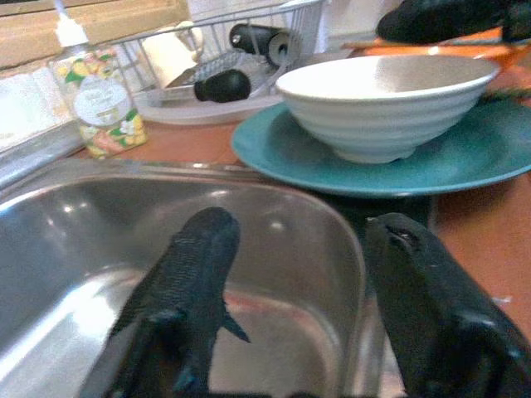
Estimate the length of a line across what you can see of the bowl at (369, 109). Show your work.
Physical size ≈ 12.1 cm
Opposite edges: (288, 109), (470, 109)
Size in the image = 470 - 288 = 182 px
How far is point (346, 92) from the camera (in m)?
0.317
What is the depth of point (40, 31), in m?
0.444
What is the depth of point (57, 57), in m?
0.361
